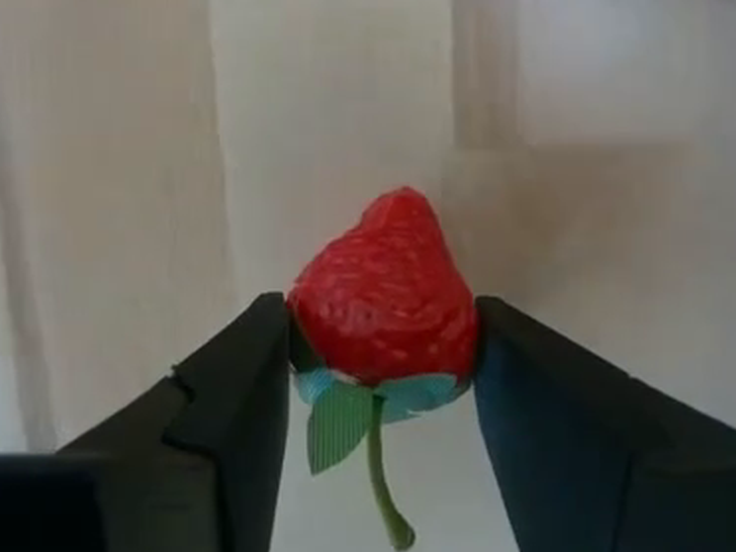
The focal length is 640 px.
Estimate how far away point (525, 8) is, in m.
0.113
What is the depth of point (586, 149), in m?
0.116
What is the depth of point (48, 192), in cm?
13.2
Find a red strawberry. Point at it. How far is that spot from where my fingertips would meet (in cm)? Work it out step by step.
Where the fingertips would meet: at (379, 325), depth ≈ 11.0 cm
Red strawberry: at (378, 297), depth ≈ 10.0 cm
Ahead = object depth - fingertip depth = 10.0 - 11.0 = -1.0 cm
Right of the fingertips ≈ -0.1 cm
Down from the fingertips ≈ -0.6 cm
Total distance = sqrt(ahead^2 + right^2 + down^2) = sqrt((-1.0)^2 + (-0.1)^2 + (-0.6)^2) = 1.2 cm
